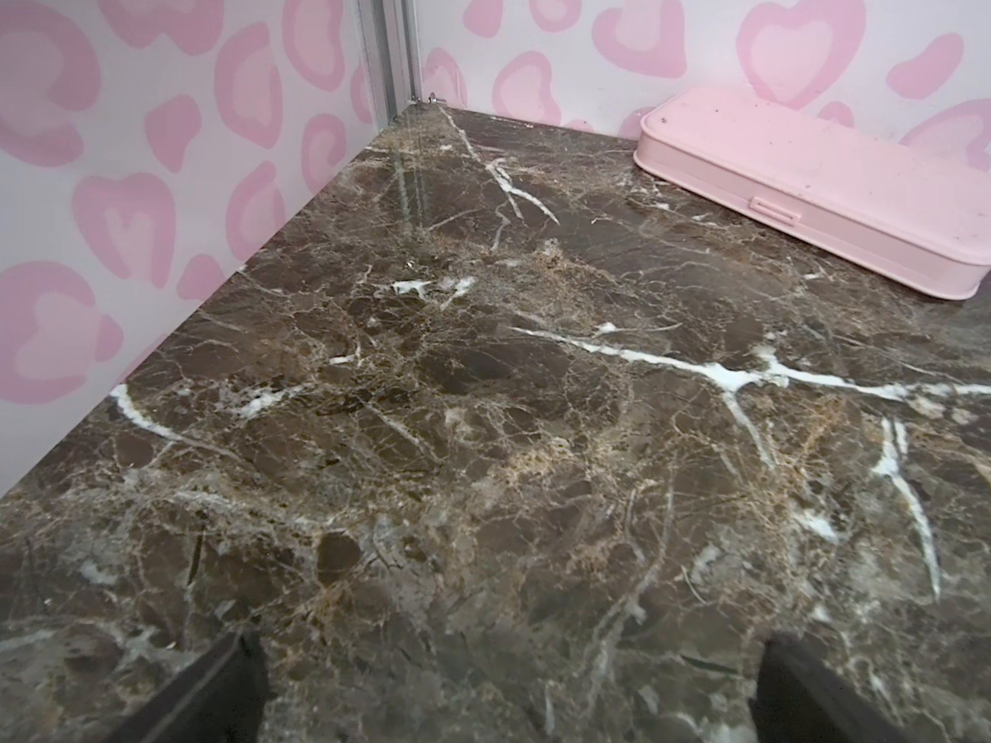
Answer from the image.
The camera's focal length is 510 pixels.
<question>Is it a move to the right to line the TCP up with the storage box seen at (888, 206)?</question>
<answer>yep</answer>
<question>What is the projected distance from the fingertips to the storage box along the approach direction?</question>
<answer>21.3 centimetres</answer>
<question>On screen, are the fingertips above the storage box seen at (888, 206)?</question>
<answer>nope</answer>
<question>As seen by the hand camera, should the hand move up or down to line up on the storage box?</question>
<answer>up</answer>
